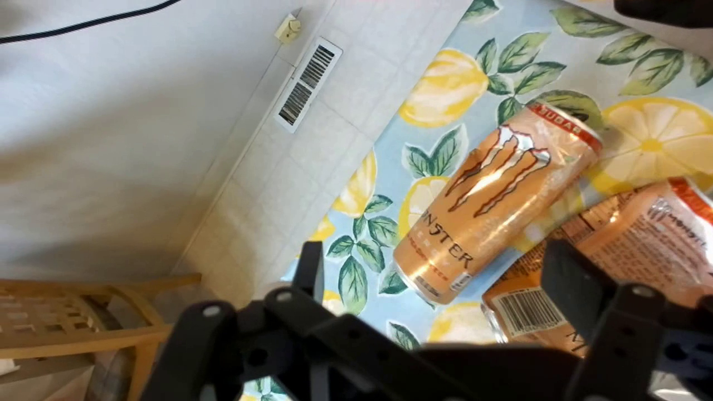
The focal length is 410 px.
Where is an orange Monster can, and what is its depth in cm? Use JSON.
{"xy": [496, 206], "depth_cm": 25.5}
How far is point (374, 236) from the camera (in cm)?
36.1
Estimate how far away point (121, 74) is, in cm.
111.3
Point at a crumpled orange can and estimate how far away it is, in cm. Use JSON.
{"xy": [529, 314], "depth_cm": 24.8}
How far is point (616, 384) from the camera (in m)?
0.073
